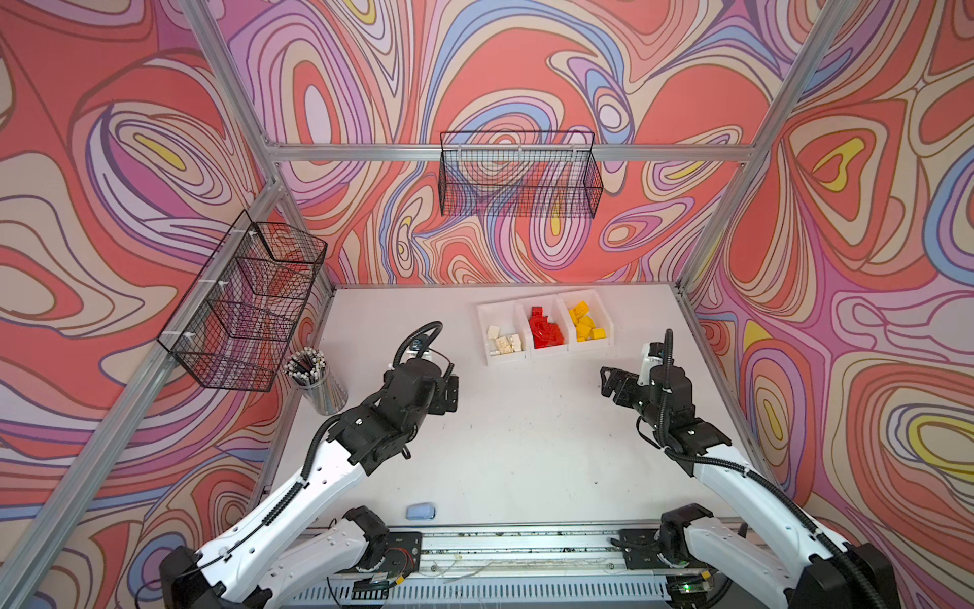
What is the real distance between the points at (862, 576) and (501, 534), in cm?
56.5
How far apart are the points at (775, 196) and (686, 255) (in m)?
0.351
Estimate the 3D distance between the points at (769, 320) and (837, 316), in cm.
18.2
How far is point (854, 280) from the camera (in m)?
0.689
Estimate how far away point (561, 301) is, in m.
1.101
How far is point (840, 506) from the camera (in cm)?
71.6
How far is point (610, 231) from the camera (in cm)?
114.9
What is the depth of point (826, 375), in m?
0.741
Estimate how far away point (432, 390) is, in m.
0.570
